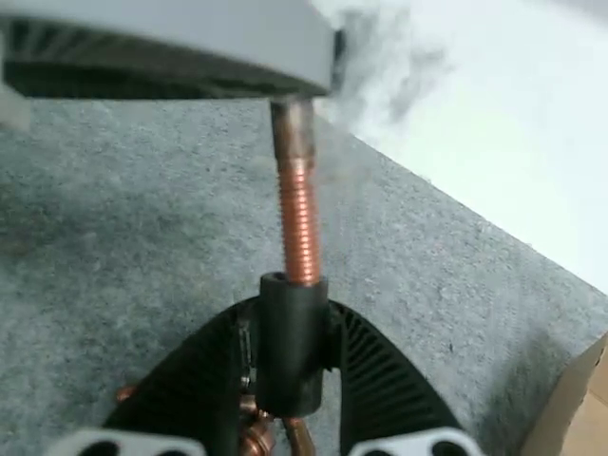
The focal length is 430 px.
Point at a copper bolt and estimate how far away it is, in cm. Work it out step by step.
Position in the image: (292, 116)
Edge pixels: (291, 101), (307, 285)
Size in pixels = sqrt((307 - 291)^2 + (285 - 101)^2) = 185 px
True size ≈ 4.6 cm
Distance from the camera = focal length * true size / size in pixels = 430 * 4.6 / 185 = 10.7 cm
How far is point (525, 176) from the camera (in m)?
0.422
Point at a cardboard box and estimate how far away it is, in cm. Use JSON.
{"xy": [579, 437], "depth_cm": 26.2}
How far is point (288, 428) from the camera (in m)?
0.209
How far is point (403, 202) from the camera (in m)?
0.427
